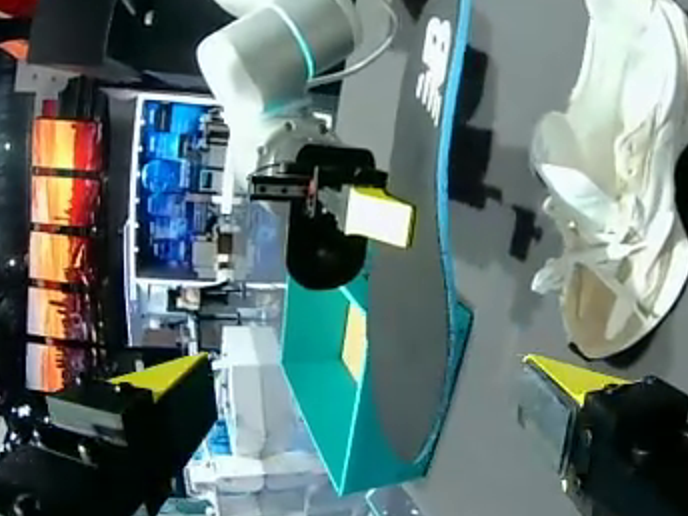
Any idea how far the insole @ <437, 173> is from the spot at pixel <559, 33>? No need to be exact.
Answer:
~0.3 m
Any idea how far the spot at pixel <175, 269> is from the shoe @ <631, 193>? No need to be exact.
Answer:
~6.6 m
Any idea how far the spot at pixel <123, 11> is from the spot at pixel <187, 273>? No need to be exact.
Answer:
~4.8 m
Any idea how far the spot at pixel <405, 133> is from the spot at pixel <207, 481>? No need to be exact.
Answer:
~5.4 m
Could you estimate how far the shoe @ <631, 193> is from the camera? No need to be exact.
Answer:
Close to 0.2 m.
